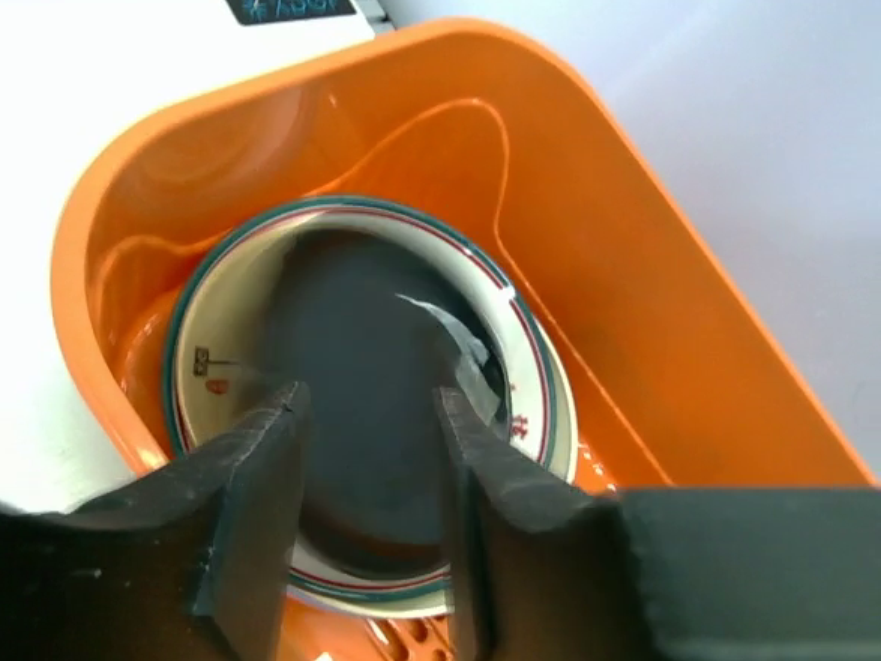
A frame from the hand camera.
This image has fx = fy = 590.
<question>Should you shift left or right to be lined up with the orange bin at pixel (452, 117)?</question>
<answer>right</answer>
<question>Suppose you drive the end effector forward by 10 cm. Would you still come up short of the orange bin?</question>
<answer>yes</answer>
